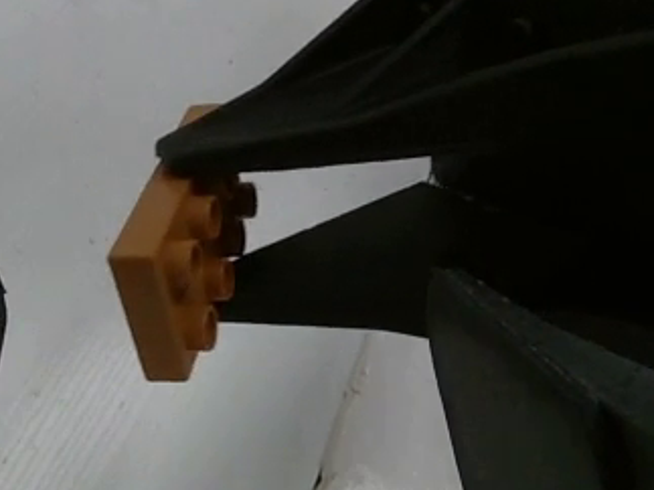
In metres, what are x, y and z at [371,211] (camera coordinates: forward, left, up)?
(0.208, -0.011, 0.009)

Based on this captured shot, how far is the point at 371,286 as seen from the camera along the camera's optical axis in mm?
180

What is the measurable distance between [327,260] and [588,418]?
0.360ft

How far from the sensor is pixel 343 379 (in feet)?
1.496

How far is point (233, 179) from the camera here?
0.577 feet

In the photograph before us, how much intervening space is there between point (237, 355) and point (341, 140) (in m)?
0.262

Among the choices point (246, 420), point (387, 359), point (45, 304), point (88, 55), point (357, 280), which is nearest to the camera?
point (357, 280)

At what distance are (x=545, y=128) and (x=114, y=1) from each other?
0.994 ft

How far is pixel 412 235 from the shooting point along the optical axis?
0.196 metres

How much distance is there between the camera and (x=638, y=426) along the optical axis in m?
0.079

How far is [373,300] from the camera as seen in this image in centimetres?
17.7

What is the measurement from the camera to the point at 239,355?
1.325 ft

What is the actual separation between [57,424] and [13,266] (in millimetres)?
68

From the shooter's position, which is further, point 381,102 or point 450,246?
point 450,246

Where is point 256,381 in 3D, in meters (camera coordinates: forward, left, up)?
(0.408, 0.037, -0.069)

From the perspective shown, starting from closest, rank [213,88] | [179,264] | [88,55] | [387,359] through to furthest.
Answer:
[179,264] < [88,55] < [213,88] < [387,359]

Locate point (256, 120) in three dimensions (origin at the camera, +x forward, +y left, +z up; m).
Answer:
(0.166, 0.015, 0.026)

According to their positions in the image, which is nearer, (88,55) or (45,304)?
(45,304)

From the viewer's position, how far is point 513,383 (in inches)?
4.23

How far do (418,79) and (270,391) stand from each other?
0.269 m

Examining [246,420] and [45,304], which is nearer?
[45,304]

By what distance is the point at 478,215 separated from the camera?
0.203 meters

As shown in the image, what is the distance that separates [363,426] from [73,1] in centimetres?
27.7
